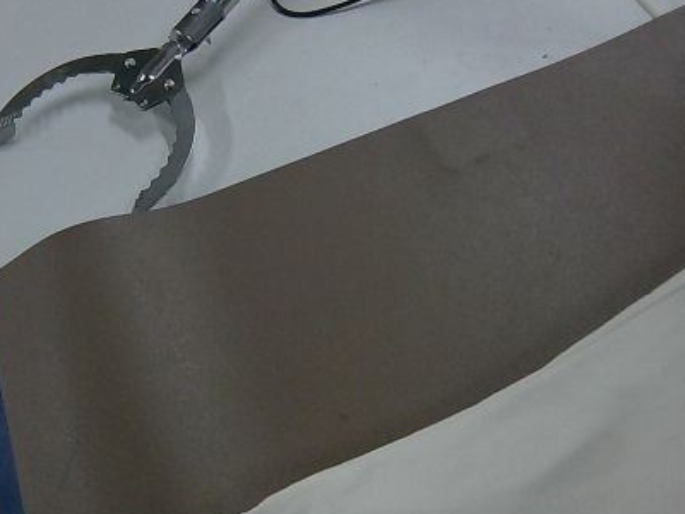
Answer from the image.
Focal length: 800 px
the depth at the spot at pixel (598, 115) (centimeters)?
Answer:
34
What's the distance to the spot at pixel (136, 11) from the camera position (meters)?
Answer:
0.57
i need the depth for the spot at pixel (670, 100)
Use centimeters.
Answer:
34
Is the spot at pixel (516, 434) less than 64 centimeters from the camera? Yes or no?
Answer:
yes
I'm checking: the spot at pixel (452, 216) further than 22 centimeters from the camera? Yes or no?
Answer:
yes
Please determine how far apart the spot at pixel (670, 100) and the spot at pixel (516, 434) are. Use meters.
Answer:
0.16
